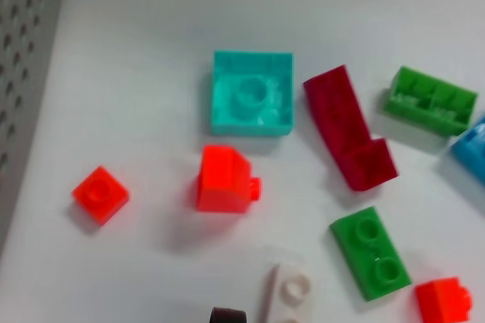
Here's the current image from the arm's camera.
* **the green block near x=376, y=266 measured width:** 1.7 centimetres
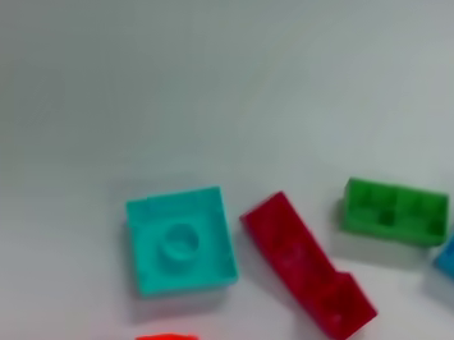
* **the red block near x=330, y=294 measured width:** 1.5 centimetres
